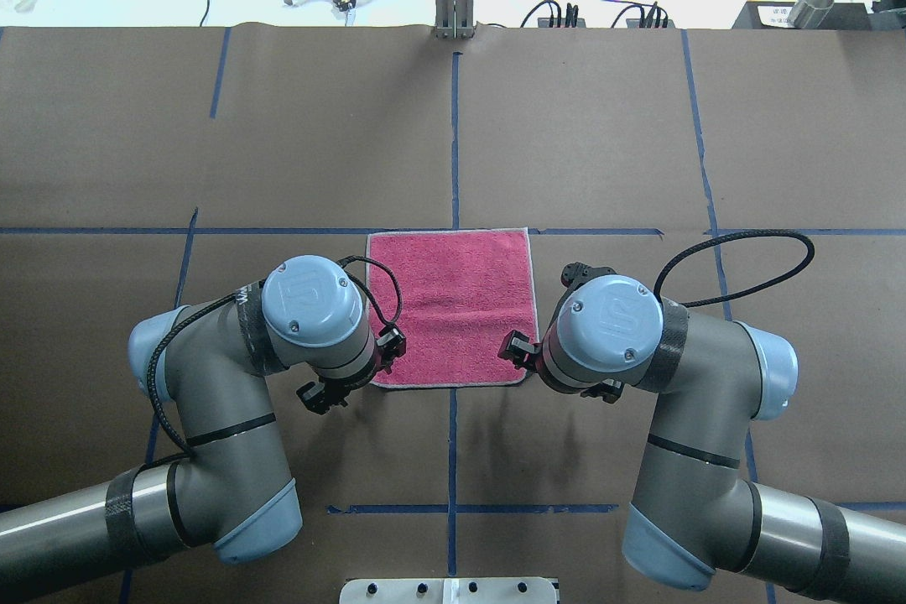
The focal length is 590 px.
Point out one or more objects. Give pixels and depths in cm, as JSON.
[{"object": "black tray under cup", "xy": [755, 15], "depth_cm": 110.3}, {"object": "aluminium frame post", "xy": [453, 18], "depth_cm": 98.9}, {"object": "silver metal cup", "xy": [805, 14], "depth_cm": 107.9}]
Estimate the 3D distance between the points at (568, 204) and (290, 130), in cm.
47.0
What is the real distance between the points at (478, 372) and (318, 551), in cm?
30.7
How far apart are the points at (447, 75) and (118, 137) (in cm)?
54.6
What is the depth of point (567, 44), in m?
1.03
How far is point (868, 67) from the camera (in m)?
1.02
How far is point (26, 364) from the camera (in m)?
0.82
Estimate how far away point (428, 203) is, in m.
0.91
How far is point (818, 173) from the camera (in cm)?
93.8
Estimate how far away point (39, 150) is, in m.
0.94
